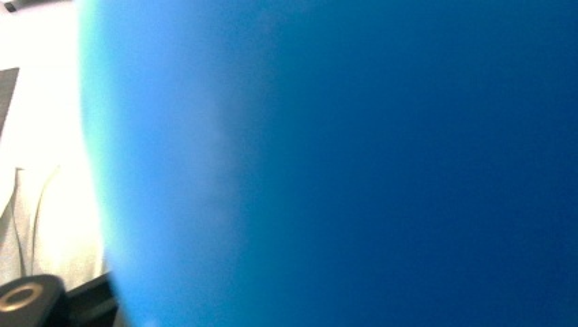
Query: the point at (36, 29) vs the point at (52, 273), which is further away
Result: the point at (36, 29)
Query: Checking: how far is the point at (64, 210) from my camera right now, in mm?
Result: 308 mm
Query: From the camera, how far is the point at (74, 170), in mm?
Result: 340 mm
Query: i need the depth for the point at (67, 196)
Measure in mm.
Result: 317 mm
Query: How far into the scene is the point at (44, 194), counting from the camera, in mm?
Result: 309 mm
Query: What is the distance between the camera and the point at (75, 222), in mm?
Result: 310 mm
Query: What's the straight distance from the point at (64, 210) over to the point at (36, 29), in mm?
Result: 1162 mm
